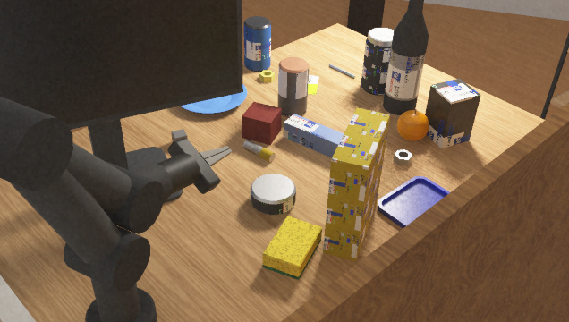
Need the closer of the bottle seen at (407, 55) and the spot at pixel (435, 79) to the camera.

the bottle seen at (407, 55)

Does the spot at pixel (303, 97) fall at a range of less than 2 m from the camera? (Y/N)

Y

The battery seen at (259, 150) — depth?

~1.25 m

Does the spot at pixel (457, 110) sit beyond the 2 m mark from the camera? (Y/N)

N

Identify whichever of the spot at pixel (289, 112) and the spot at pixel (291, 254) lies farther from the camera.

the spot at pixel (289, 112)

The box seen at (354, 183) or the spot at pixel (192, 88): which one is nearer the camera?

the box seen at (354, 183)

